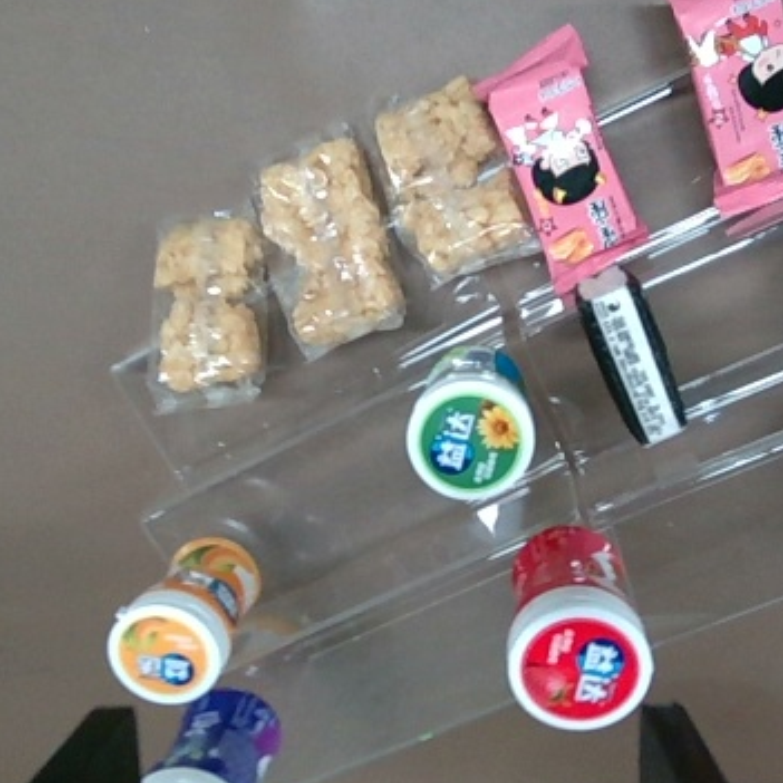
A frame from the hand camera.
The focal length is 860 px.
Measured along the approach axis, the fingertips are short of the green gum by 0.22 m.
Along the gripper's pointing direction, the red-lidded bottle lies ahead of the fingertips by 0.16 m.
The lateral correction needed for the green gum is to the right.
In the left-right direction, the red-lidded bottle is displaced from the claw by 0.06 m right.
